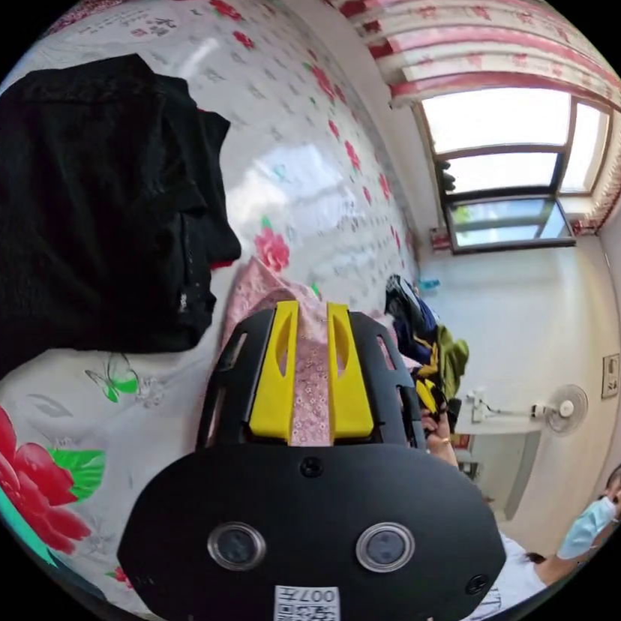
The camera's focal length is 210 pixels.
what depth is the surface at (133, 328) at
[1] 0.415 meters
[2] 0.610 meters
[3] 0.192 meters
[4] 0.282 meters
[3]

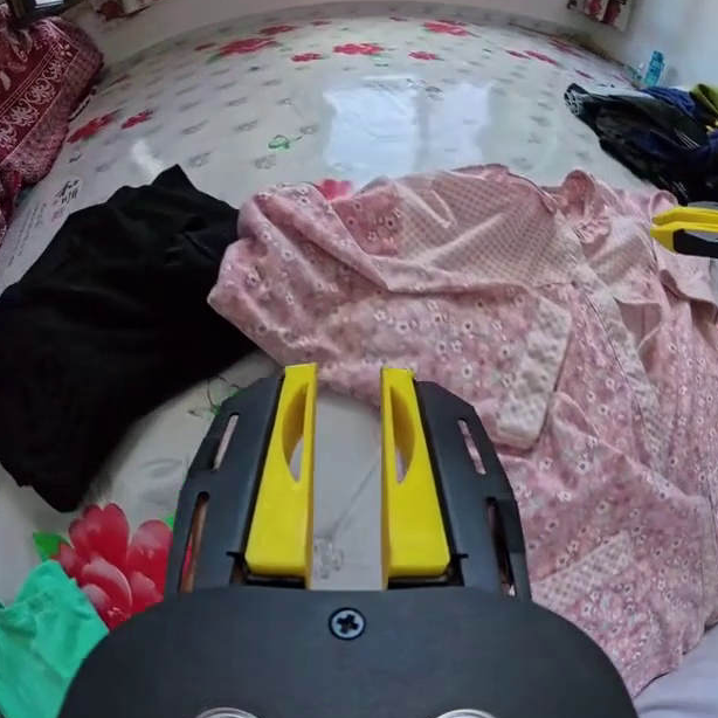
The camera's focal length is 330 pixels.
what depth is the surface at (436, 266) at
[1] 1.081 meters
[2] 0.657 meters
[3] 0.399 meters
[3]

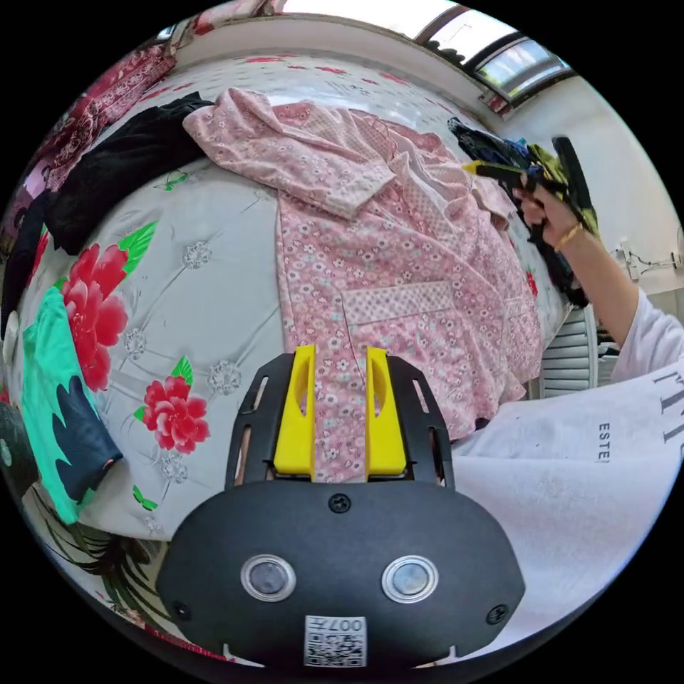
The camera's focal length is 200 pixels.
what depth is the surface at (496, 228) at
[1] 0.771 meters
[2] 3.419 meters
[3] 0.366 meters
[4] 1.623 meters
[3]

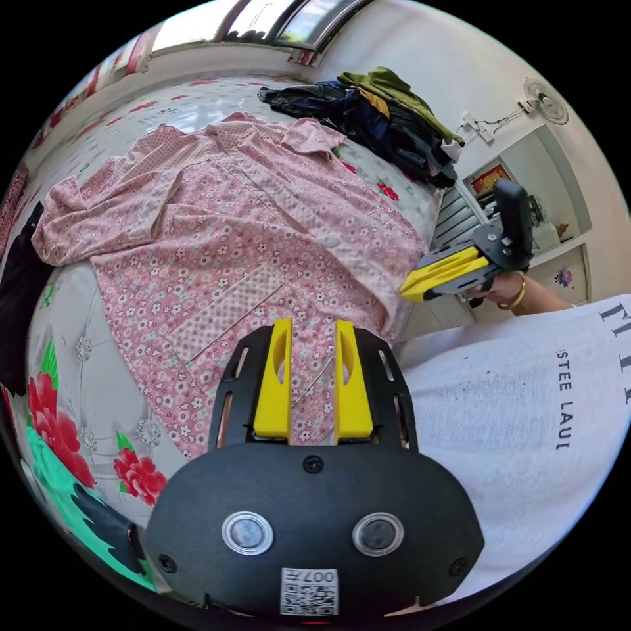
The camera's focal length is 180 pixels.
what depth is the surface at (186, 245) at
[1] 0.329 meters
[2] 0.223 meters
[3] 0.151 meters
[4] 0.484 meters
[2]

